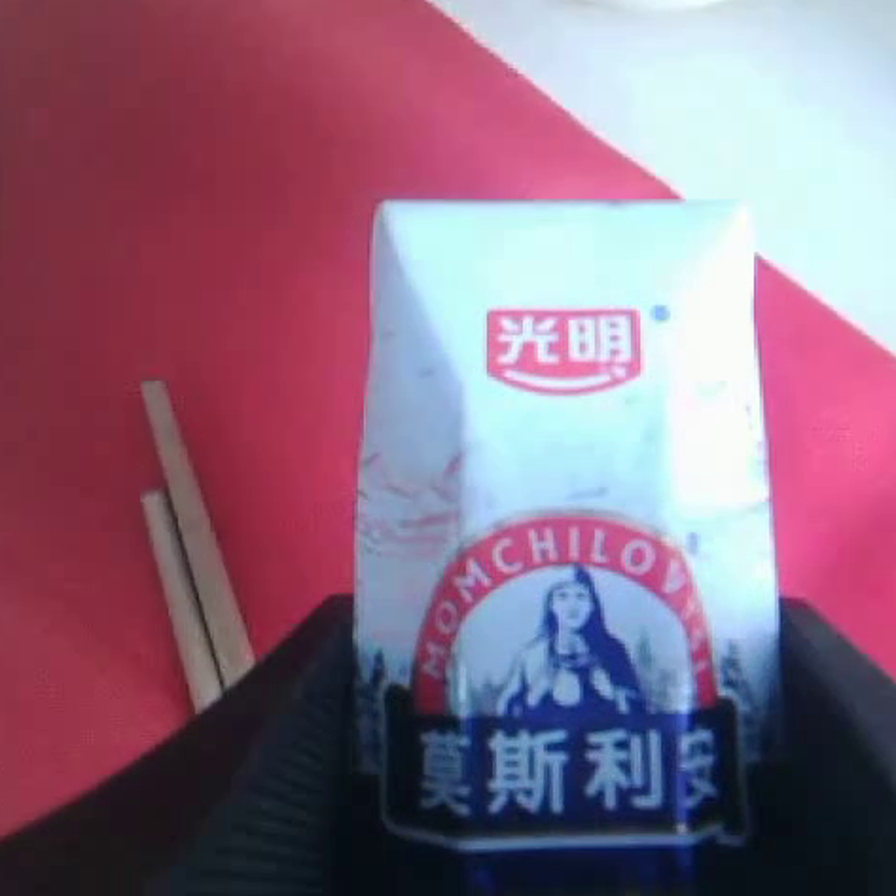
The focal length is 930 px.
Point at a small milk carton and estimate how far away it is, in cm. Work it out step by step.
Pixel: (565, 463)
Opposite edges: (357, 546), (773, 546)
Size in pixels = 773 − 357 = 416 px
Real size ≈ 4.4 cm
Distance = focal length × real size ÷ size in pixels = 930 × 4.4 ÷ 416 = 9.8 cm
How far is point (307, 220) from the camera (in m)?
0.208
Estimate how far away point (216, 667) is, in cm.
17.8
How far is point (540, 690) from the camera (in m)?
0.087
